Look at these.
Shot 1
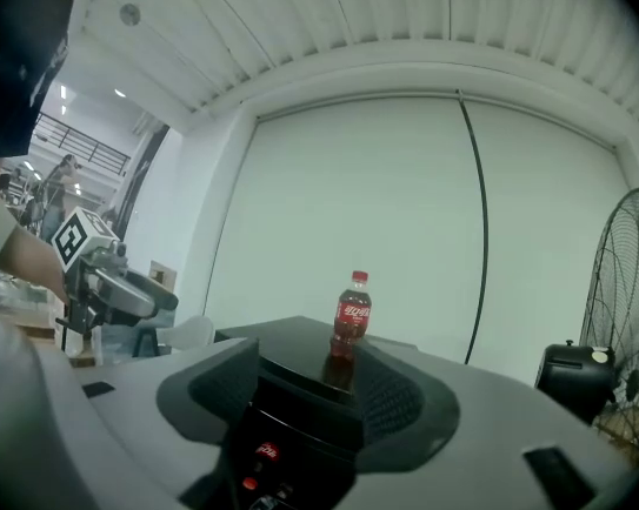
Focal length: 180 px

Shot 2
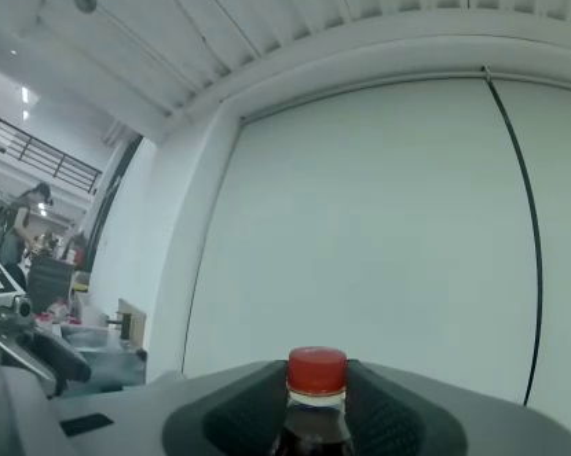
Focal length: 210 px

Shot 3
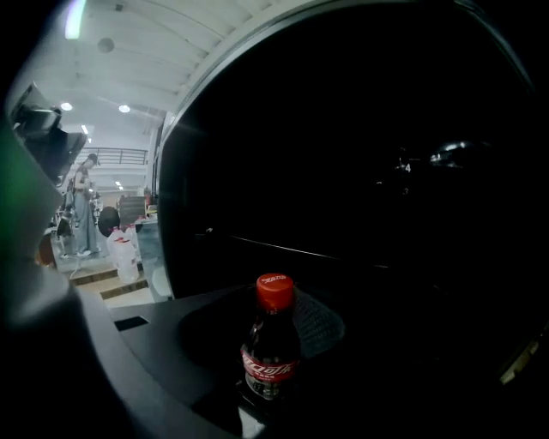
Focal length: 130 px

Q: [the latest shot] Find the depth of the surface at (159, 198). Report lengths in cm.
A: 16 centimetres, roughly.
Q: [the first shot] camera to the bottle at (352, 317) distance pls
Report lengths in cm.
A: It's 29 centimetres away.
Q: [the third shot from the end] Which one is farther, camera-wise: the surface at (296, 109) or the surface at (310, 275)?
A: Farther: the surface at (296, 109)
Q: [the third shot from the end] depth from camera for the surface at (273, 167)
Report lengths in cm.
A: Looks like 123 centimetres.
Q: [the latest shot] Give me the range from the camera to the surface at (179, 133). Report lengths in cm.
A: It's roughly 13 centimetres from the lens.
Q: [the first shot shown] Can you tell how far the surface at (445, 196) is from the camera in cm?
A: Its depth is about 80 centimetres.
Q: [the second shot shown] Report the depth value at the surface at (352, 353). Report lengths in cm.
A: Maybe 65 centimetres.
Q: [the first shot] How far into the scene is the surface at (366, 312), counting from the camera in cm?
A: Roughly 30 centimetres from the viewpoint.
